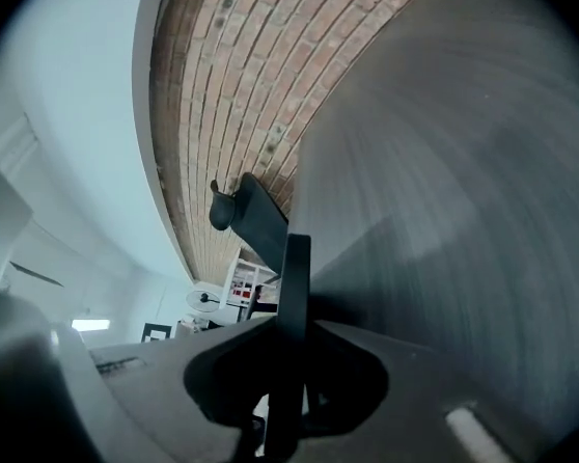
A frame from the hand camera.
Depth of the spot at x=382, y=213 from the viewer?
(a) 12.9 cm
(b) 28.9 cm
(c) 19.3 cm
(a) 12.9 cm
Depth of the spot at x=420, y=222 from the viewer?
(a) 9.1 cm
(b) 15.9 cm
(a) 9.1 cm
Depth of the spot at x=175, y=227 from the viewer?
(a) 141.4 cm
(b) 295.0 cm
(a) 141.4 cm
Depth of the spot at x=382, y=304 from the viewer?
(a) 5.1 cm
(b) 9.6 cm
(b) 9.6 cm
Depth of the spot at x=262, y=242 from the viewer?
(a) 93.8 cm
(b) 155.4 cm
(a) 93.8 cm
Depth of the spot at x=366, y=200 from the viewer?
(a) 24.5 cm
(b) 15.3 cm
(b) 15.3 cm
